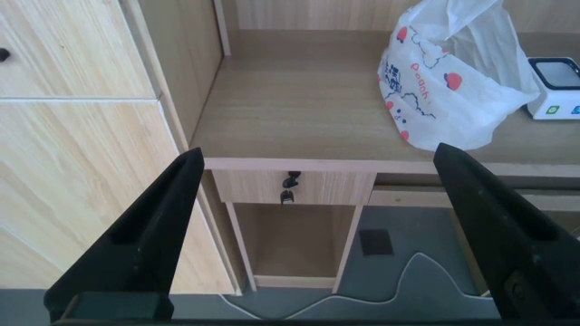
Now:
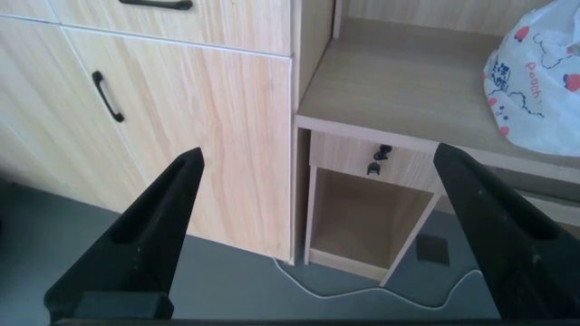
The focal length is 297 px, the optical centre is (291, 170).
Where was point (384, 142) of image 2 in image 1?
[290, 169]
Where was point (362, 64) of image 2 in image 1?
[257, 82]
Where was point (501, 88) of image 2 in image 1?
[396, 89]
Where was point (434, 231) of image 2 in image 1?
[373, 225]
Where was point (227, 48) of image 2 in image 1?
[77, 99]
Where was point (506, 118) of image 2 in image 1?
[404, 121]
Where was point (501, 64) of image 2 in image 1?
[391, 66]
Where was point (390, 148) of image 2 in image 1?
[298, 173]
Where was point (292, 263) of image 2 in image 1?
[239, 294]
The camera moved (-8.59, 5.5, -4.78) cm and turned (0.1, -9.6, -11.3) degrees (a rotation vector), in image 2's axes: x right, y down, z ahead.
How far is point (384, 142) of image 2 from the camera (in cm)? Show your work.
Same point in image 1: (290, 169)
Lens distortion: small
Corrected for the turn = (290, 169) rotated by (-0.1, 9.6, 11.3) degrees = (340, 174)
Shift in x = 340 − 384 = -44 px
Pixels from centre = 340 − 291 = 49 px
Depth = (focal length × move right − pixels from centre × move ahead) / shift = (297 × (-8.59) − 49 × (-4.78)) / (-44) = (-2551.23 − (-234.22)) / (-44) = -2317.01 / (-44) = 52.7 cm
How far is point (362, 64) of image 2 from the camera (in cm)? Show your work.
Same point in image 1: (257, 82)
Lens distortion: small
Corrected for the turn = (257, 82) rotated by (-0.1, 9.6, 11.3) degrees = (324, 83)
Shift in x = 324 − 362 = -38 px
Pixels from centre = 324 − 291 = 33 px
Depth = (focal length × move right − pixels from centre × move ahead) / shift = (297 × (-8.59) − 33 × (-4.78)) / (-38) = (-2551.23 − (-157.74)) / (-38) = -2393.49 / (-38) = 63.0 cm
